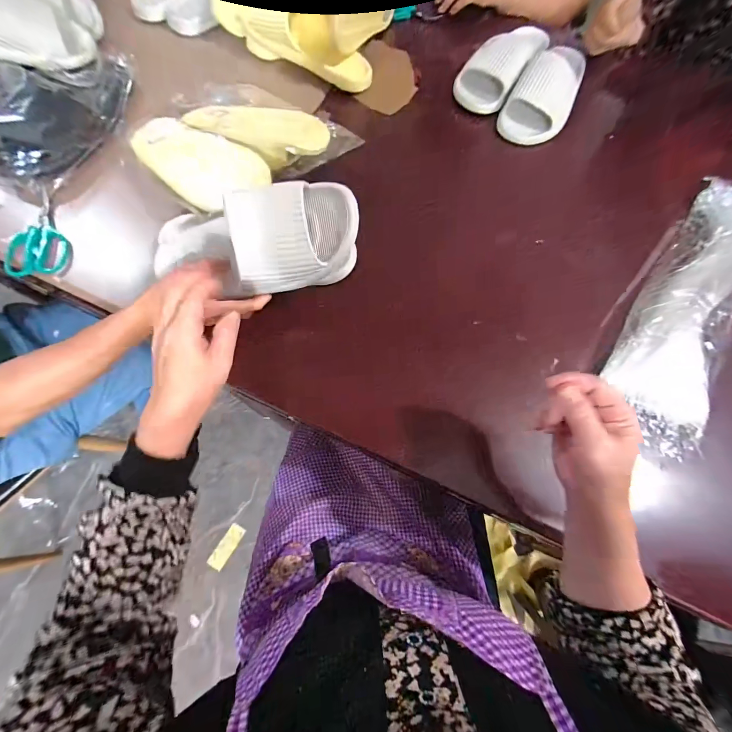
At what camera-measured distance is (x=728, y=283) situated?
0.480 metres

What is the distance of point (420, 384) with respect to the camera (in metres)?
0.645

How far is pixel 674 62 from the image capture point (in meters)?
0.812

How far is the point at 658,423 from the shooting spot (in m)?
0.421

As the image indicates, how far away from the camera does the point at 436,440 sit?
2.068 ft

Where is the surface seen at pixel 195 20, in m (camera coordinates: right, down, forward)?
(-0.345, -0.700, 0.673)

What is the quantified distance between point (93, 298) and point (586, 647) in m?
0.723

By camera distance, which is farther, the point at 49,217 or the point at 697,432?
the point at 49,217

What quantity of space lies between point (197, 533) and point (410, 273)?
1026 mm

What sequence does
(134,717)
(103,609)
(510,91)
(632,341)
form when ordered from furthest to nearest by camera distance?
(510,91) → (632,341) → (103,609) → (134,717)

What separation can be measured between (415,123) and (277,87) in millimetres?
270

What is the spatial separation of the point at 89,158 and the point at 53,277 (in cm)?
21.2

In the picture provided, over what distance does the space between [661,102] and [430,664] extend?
132.2cm

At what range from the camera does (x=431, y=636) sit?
24.3 cm

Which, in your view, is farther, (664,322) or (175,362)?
(664,322)

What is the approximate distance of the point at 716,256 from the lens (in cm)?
49.0

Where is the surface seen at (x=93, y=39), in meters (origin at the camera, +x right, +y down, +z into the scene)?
(-0.509, -0.610, 0.619)

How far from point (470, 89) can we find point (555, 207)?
27.3 centimetres

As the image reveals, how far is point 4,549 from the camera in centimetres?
103.7

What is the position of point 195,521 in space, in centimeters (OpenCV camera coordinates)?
(-54.3, 49.6, 105.7)

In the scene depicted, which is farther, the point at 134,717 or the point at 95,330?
the point at 95,330

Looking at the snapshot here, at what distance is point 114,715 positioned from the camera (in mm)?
198

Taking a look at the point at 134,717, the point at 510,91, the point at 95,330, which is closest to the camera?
the point at 134,717
